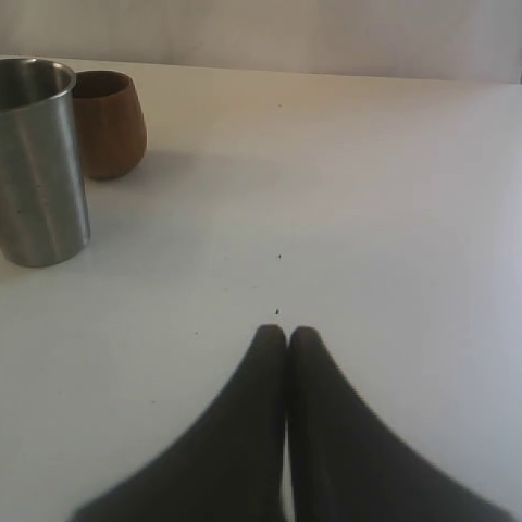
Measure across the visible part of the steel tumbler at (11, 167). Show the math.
True size ≈ 13.5 cm
Edges: (1, 60), (21, 266)
Size in the image = √((21 − 1)² + (266 − 60)²) = 207 px
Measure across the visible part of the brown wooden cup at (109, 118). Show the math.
True size ≈ 9.2 cm
Edges: (102, 71), (118, 177)
Size in the image = √((118 − 102)² + (177 − 71)²) = 107 px
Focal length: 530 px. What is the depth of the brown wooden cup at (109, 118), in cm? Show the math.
Depth = focal length × true size / size in the image = 530 × 9.2 / 107 = 45.6 cm
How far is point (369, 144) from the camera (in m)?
0.532
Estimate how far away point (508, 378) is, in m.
0.298
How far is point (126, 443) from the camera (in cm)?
26.0
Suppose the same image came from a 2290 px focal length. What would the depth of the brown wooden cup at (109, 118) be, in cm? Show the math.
Depth = focal length × true size / size in the image = 2290 × 9.2 / 107 = 196.9 cm
